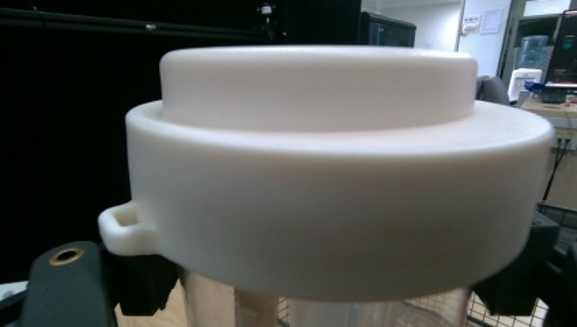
Camera-to-white lid near (327, 169) range?
Answer: 4.5 cm
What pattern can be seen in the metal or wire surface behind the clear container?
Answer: a wire grid
Seen from the camera, which is farther off, the point at (251, 161) or the point at (423, 19)?
Answer: The point at (423, 19)
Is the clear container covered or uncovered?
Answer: The clear container is covered by a lid.
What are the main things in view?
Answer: white lid, clear container, black gripper parts, office background
Check: the point at (120, 236) nearer than 12 cm to camera?
Answer: Yes
